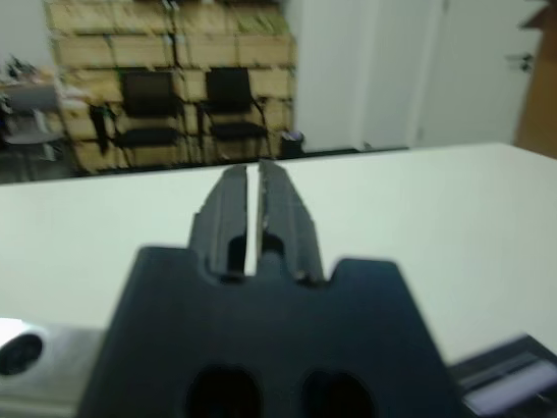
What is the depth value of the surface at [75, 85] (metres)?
Approx. 2.57 m.
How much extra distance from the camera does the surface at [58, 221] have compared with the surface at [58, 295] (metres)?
Approx. 0.13 m.
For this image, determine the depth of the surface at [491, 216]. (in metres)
Approx. 0.51 m.
